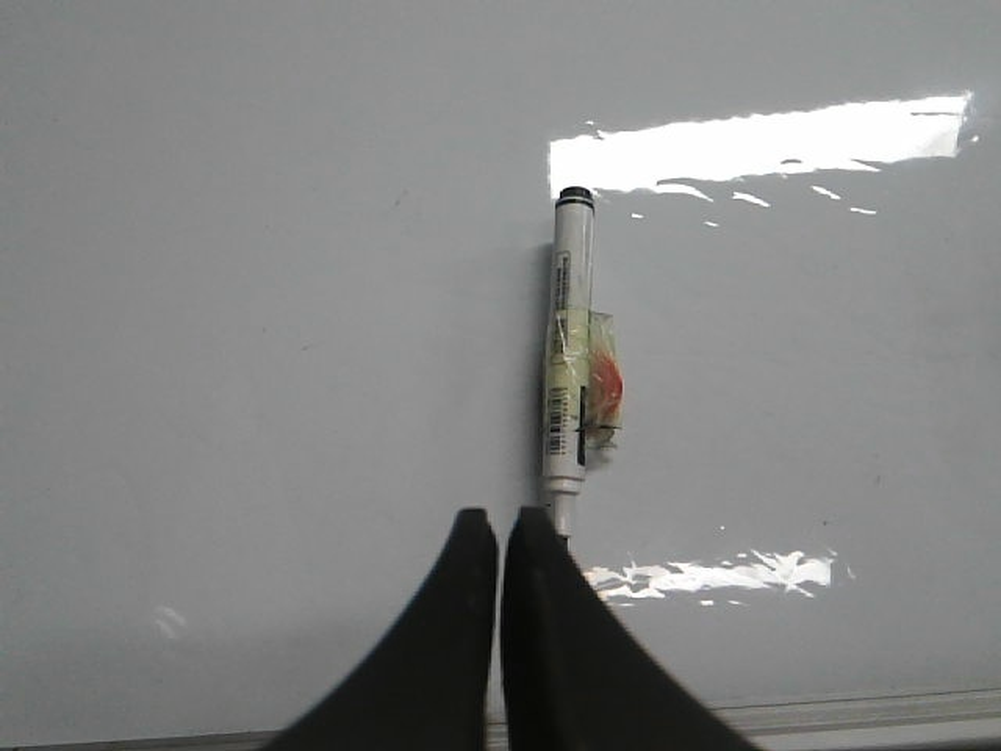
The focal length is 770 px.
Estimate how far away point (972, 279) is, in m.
0.312
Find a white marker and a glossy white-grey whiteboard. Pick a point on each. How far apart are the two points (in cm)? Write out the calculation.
White marker: at (568, 340), depth ≈ 27.7 cm
Glossy white-grey whiteboard: at (276, 212), depth ≈ 31.8 cm
Offset in the image plane ≈ 12.8 cm
Depth offset = 31.8 − 27.7 = 4.1 cm
Total distance = √(offset in the image plane² + depth offset²) = √(12.8² + 4.1²) = 13.4 cm
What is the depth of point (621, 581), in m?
0.276
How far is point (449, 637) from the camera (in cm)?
7.8
